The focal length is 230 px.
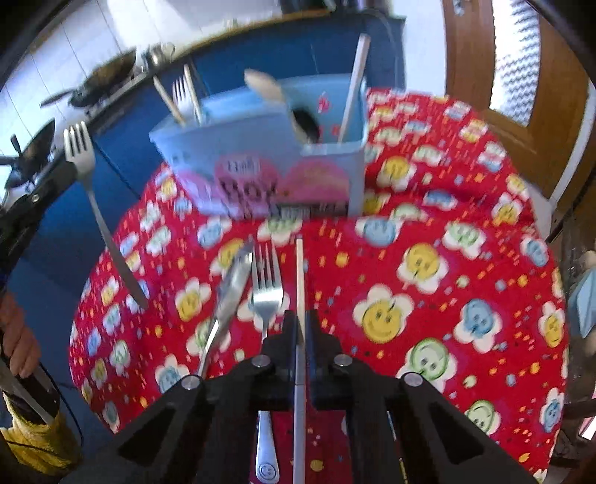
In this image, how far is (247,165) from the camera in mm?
163

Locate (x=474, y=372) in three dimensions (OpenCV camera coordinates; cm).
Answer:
(11.5, 7.4, 10.2)

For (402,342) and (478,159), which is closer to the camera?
(402,342)

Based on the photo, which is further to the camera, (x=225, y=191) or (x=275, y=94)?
(x=225, y=191)

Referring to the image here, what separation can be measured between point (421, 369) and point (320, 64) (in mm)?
1072

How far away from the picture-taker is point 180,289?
0.198m

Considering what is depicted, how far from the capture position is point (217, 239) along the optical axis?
217 millimetres

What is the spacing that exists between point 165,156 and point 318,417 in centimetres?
25.2

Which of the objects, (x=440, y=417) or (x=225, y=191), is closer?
(x=440, y=417)

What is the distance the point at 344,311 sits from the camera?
15.1cm

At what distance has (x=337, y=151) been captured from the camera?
14.3 cm

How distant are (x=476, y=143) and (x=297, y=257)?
292 mm

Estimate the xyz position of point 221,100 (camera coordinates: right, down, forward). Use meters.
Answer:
(-0.075, -0.154, 0.175)

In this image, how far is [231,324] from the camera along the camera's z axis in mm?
167

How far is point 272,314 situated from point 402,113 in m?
0.335

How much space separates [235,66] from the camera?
1.770 ft

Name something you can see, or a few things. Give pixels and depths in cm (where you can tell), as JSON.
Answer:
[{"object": "light blue utensil box", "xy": [261, 149], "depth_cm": 14.9}, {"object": "knife", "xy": [233, 287], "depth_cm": 18.1}, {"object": "table", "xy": [428, 209], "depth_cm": 19.2}, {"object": "pale chopstick", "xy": [300, 283], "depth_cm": 15.1}, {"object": "metal fork", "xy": [80, 156]}]

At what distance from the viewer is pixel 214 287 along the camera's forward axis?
7.43 inches
